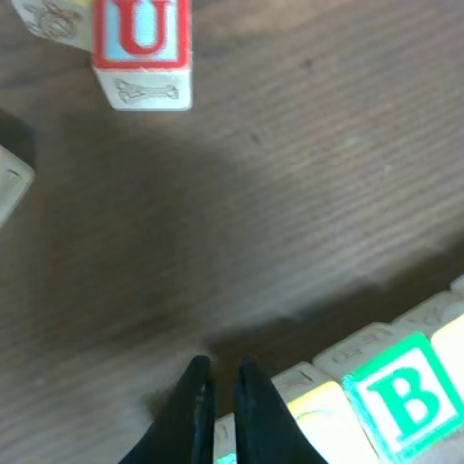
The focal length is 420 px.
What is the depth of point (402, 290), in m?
0.16
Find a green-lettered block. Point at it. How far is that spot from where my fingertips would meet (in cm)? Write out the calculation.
Where the fingertips would meet: at (216, 380), depth ≈ 9.5 cm
Green-lettered block: at (400, 388), depth ≈ 12.3 cm
Forward = object depth − fingertip depth = 12.3 − 9.5 = 2.8 cm
Right of the fingertips ≈ 5.4 cm
Down from the fingertips ≈ 1.2 cm
Distance = √(forward² + right² + down²) = √(2.8² + 5.4² + 1.2²) = 6.2 cm
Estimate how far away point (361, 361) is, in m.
0.13
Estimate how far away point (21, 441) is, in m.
0.14
